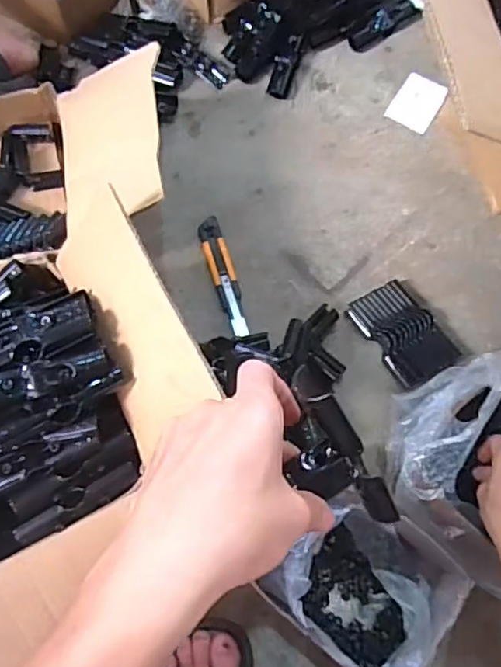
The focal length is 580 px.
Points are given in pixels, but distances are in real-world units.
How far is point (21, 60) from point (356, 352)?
633 millimetres

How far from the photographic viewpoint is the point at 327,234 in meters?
0.816

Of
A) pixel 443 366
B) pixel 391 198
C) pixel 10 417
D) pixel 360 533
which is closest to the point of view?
pixel 10 417

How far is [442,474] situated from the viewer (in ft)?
2.015

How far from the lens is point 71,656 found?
8.63 inches

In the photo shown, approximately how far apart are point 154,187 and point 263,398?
0.379 meters

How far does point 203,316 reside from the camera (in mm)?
774

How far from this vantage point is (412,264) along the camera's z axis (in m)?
0.805

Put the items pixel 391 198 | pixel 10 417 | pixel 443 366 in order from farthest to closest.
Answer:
pixel 391 198, pixel 443 366, pixel 10 417

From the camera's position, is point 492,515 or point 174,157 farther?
point 174,157

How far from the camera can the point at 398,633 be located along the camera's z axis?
0.651 metres

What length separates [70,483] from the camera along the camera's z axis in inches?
22.66

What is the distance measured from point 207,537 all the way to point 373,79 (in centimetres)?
84.1

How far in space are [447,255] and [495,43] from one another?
289 mm

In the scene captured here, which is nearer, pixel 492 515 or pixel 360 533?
pixel 492 515

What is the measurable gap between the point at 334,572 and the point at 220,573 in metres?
0.486

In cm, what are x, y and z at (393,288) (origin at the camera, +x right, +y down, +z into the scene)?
(18.8, -6.0, 76.8)

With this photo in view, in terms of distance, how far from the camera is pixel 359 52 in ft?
3.013

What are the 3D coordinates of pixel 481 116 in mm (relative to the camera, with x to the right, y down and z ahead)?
(201, -189, 505)

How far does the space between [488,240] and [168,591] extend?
2.416ft

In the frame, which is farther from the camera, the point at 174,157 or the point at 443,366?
the point at 174,157

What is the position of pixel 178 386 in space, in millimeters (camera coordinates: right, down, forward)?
(-68, 50, 546)

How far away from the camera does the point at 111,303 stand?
0.585 meters
